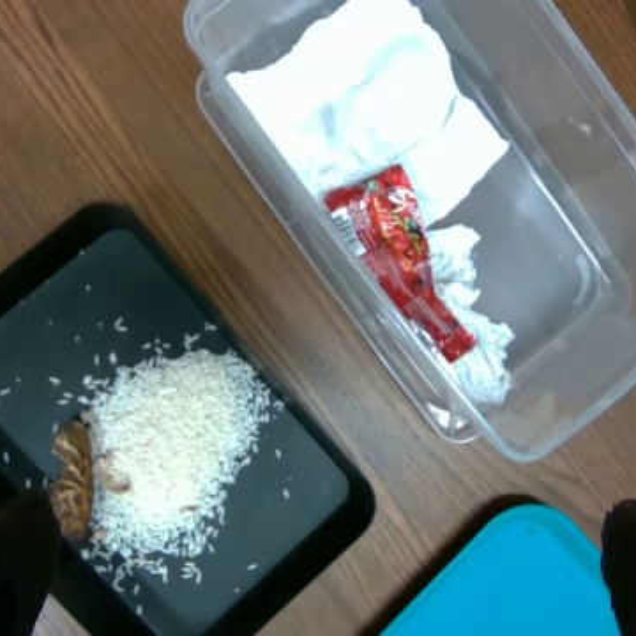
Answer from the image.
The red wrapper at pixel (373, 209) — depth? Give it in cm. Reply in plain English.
37.7 cm or so.
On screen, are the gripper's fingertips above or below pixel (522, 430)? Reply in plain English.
The gripper's fingertips appear below pixel (522, 430) in the image.
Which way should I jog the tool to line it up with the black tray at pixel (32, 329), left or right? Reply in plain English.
Easy: left.
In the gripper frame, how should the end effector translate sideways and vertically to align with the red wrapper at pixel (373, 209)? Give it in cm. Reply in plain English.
It's 2.5 cm to the right and 2.8 cm down in the gripper's frame.
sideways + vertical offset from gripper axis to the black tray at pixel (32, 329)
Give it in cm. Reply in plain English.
To line the gripper up with the black tray at pixel (32, 329) in its own frame, it should move 20.0 cm to the left and 9.9 cm down.
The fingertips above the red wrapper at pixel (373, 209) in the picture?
No.
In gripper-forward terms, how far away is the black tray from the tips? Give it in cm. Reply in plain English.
Looks like 26.5 cm.
